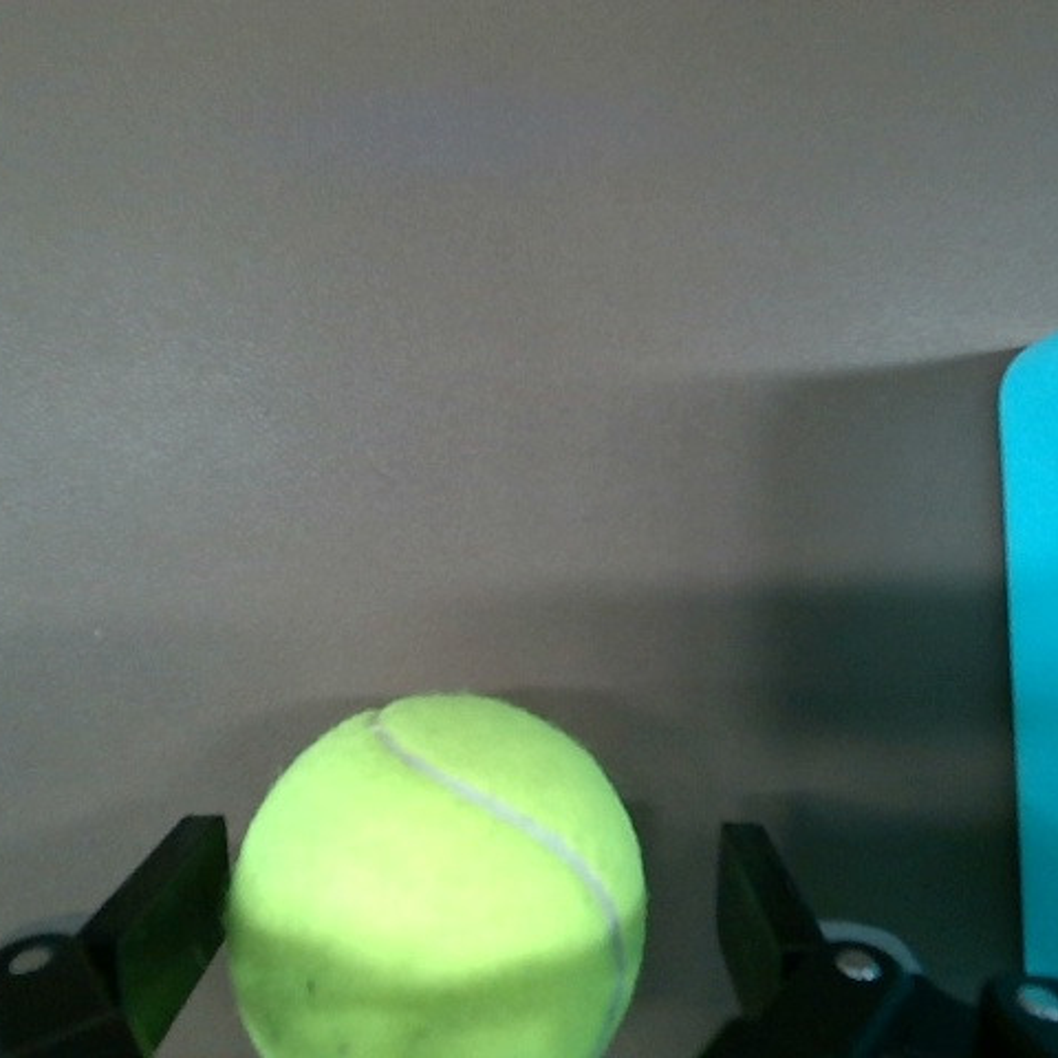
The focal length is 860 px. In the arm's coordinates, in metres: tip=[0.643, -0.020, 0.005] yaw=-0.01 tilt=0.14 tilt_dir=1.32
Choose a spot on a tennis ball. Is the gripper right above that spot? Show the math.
Tennis ball: at (435, 902)
Where the gripper would land: (480, 842)
Offset right in the picture ≈ -0.005 m
Offset up in the picture ≈ 0.008 m, ignoring height (the point only appears below the landing spot because of the viewpoint)
Picture right, in the arm's axes = (cos(yaw), sin(yaw)) = (cos(-0.01), sin(-0.01)) = (1.000, -0.010)
Picture up, in the arm's axes = (-sin(yaw), cos(yaw)) = (0.010, 1.000)
Move = offset right × picture right + offset up × picture up = -0.005 × (1.000, -0.010) + 0.008 × (0.010, 1.000) = (-0.005, 0.008) m
Goal = tip + move = (0.643, -0.020) + (-0.005, 0.008) = (0.638, -0.012) m
Length of the move = √((-0.005)² + 0.008²) = 0.009 m
Lined up (within 0.02 m)? 0.009 < 0.02, so yes
